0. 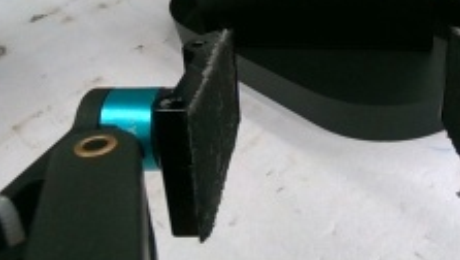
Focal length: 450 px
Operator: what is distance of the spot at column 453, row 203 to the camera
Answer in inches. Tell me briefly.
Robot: Around 8.9 inches.
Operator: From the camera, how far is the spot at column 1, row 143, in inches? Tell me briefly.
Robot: 14.3 inches from the camera.
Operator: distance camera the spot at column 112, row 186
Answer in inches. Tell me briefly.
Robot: Looks like 2.7 inches.
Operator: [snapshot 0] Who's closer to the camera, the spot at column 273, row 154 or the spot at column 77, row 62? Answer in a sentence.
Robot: It's the spot at column 273, row 154.
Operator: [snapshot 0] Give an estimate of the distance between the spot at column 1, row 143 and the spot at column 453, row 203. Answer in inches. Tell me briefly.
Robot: 12.4 inches or so.
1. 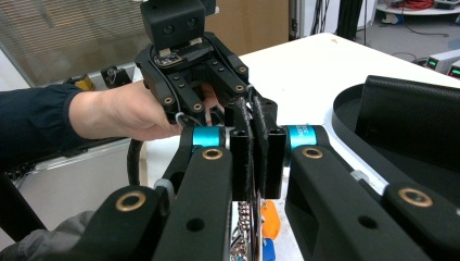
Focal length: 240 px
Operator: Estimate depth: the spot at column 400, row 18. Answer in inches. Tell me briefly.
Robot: Close to 90.5 inches.
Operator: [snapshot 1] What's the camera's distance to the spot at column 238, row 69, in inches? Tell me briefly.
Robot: Depth: 7.2 inches.
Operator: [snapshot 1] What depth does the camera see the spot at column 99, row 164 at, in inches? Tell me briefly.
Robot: Somewhere near 58.3 inches.
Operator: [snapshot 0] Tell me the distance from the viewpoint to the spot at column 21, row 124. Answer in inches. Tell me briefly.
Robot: Approximately 14.8 inches.
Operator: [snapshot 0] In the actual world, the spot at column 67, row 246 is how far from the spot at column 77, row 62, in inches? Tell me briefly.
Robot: Estimated: 15.4 inches.
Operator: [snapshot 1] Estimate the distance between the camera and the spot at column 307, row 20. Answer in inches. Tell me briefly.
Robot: Somewhere near 69.3 inches.
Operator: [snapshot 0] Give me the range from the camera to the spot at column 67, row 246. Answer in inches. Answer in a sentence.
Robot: It's 2.3 inches away.
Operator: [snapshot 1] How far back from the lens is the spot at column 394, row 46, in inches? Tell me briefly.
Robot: 76.8 inches.
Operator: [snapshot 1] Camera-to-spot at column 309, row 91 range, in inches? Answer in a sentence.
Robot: It's about 17.9 inches away.
